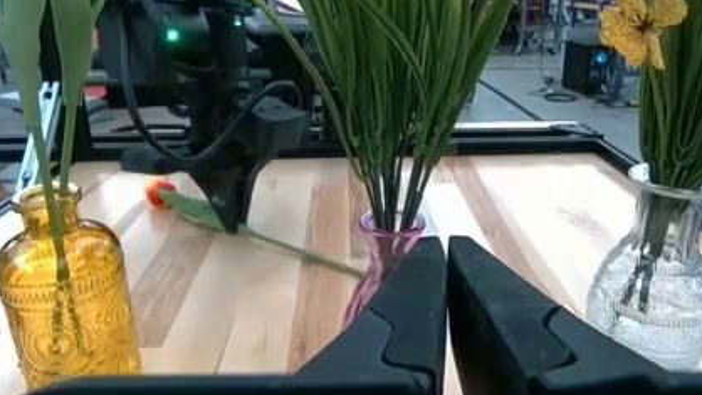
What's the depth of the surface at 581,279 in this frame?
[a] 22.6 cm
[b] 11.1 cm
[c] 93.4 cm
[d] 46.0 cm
d
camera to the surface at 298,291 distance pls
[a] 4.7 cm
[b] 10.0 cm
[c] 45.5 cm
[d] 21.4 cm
c
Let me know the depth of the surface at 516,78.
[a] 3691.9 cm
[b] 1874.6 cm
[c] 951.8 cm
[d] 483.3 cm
d
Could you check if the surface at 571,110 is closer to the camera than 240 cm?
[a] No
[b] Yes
a
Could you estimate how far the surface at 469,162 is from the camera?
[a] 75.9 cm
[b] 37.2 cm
a
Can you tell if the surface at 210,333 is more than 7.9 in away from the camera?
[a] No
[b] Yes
b
